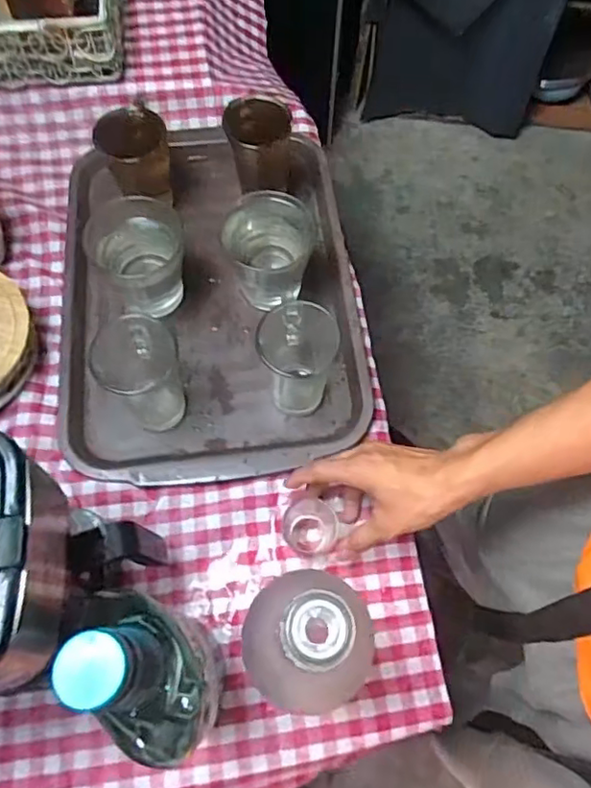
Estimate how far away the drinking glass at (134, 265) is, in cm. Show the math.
Opposite edges: (133, 196), (133, 312)
Physical size ~ 11.9 cm
Size in the image = 312 - 196 = 116 px
Focal length ~ 600 px
Distance from the camera = focal length * physical size / size in the image = 600 * 11.9 / 116 = 61.6 cm
